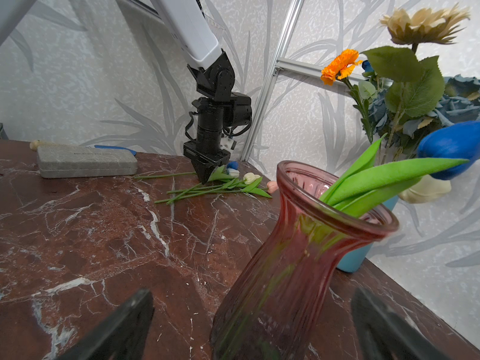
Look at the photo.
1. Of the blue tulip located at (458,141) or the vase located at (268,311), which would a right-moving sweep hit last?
The blue tulip
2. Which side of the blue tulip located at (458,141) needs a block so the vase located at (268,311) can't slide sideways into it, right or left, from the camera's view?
Left
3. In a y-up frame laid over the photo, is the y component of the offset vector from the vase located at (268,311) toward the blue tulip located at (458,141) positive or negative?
Positive
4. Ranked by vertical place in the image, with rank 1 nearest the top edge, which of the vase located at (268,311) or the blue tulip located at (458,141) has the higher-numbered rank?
The vase
